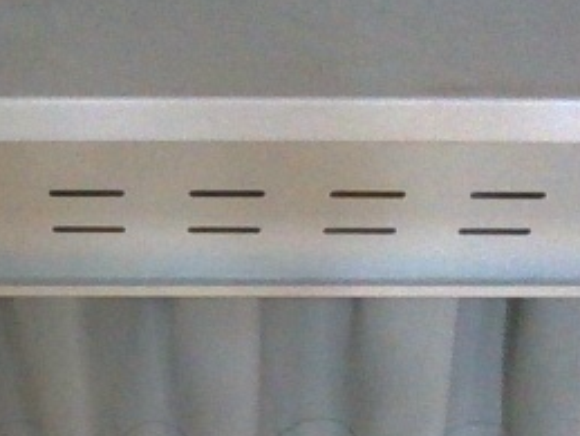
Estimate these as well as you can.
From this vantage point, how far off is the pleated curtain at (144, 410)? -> Looks like 72.5 cm.
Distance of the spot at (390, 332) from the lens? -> The spot at (390, 332) sits about 70.3 cm away.
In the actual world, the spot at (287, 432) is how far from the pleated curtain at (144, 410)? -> approx 12.3 cm
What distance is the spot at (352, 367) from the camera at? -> About 75.5 cm.
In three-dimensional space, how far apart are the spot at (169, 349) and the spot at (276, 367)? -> Best guess: 9.1 cm.
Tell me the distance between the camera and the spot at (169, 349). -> 73.0 cm from the camera.
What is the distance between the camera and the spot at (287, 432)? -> 75.5 cm, roughly.
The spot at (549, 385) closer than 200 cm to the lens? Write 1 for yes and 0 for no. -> 1
